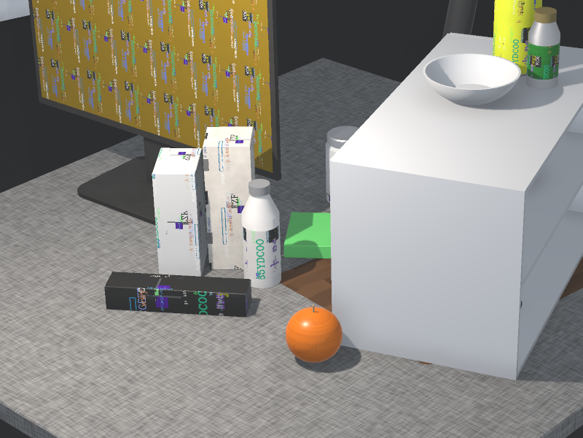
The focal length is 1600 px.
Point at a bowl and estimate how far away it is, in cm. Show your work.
Position in the image: (471, 77)
Edge pixels: (426, 79), (517, 79)
Apparent size = 517 - 426 = 91 px
Real size ~ 12.8 cm
Distance from the camera = focal length * real size / apparent size = 1600 * 12.8 / 91 = 225.1 cm
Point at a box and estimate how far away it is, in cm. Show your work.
Position in the image: (180, 211)
Edge pixels: (176, 148), (183, 274)
Apparent size = sqrt((183 - 176)**2 + (274 - 148)**2) = 126 px
Real size ~ 18.2 cm
Distance from the camera = focal length * real size / apparent size = 1600 * 18.2 / 126 = 231.1 cm
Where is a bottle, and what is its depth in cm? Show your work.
Position in the image: (544, 50)
Edge pixels: (541, 89), (545, 7)
Apparent size = sqrt((545 - 541)**2 + (89 - 7)**2) = 82 px
Real size ~ 11.3 cm
Distance from the camera = focal length * real size / apparent size = 1600 * 11.3 / 82 = 220.5 cm
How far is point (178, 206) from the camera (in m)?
2.260
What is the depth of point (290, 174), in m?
2.614
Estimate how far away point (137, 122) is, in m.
2.523
